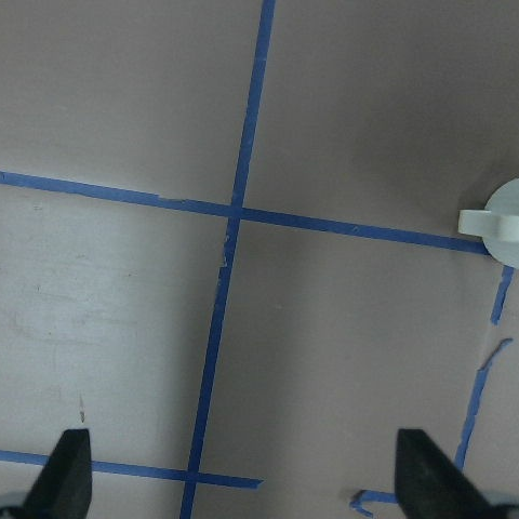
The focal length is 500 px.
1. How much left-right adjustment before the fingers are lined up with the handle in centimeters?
right: 19.7
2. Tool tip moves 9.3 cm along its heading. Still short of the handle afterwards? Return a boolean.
True
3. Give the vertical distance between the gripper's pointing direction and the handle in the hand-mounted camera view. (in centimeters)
up: 5.9
